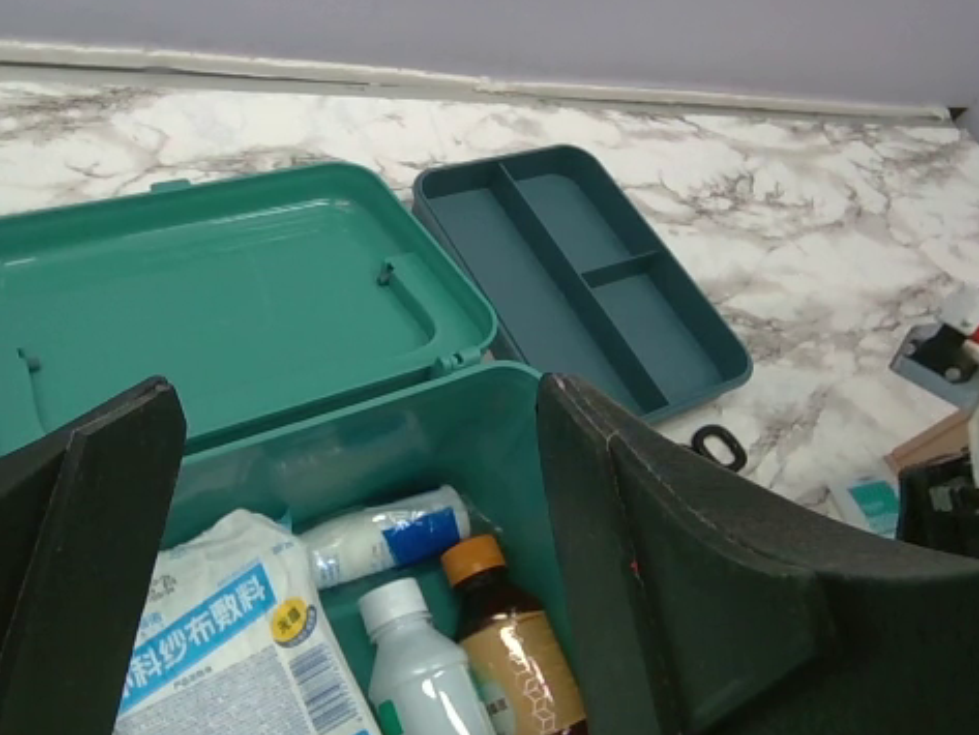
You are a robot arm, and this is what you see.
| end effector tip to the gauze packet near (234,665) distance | 194 mm. |
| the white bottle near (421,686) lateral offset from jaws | 17 mm right. |
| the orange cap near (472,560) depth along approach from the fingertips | 65 mm. |
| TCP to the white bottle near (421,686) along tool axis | 7 mm. |
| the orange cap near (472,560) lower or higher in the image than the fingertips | Lower. |
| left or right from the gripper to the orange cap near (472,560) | Right. |
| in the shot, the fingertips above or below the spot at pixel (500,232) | Below. |
